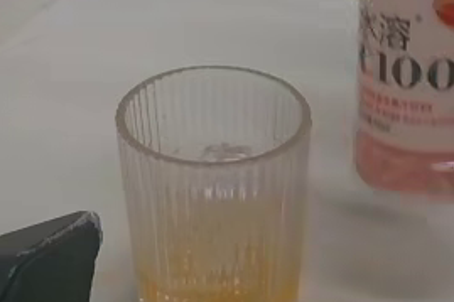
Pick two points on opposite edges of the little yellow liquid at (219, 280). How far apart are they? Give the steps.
Physical size ≈ 6.1 cm
Edge pixels: (139, 280), (297, 280)
Apparent size = 297 − 139 = 158 px
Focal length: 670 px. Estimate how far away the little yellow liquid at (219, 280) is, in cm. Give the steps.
Depth = focal length × physical size ÷ apparent size = 670 × 6.1 ÷ 158 = 25.9 cm
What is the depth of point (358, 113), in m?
0.278
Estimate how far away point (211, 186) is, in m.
0.217
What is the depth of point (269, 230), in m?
0.235
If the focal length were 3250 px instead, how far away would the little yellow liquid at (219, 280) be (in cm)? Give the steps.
Depth = focal length × physical size ÷ apparent size = 3250 × 6.1 ÷ 158 = 125.5 cm
